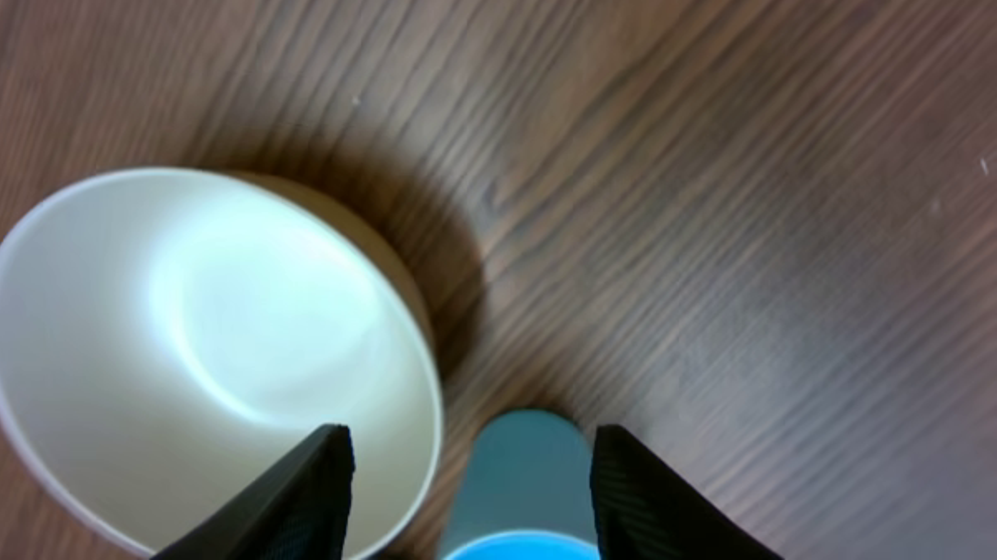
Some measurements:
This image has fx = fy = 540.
From the fingertips, the nearer of the light blue cup at x=520, y=519 and the white bowl at x=199, y=328 is the light blue cup.
